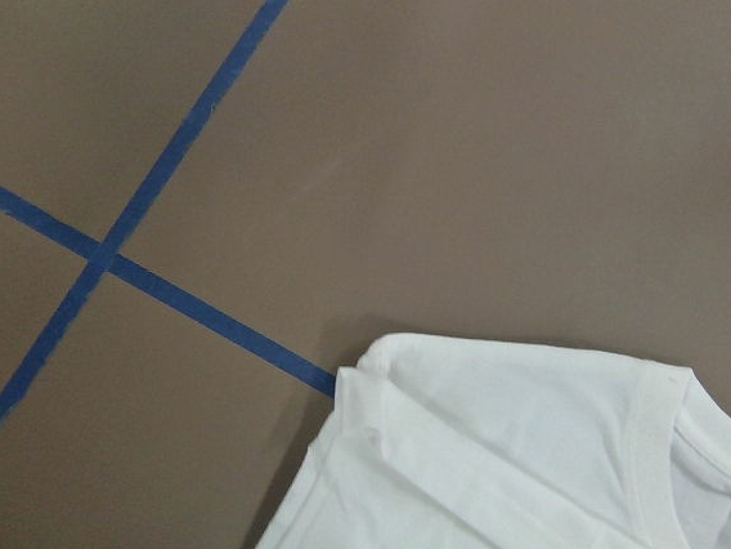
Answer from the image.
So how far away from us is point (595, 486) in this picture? about 30.0 cm
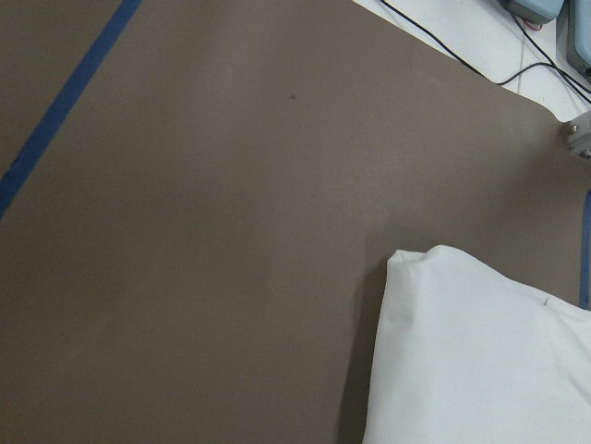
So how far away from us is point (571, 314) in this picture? about 31.6 cm
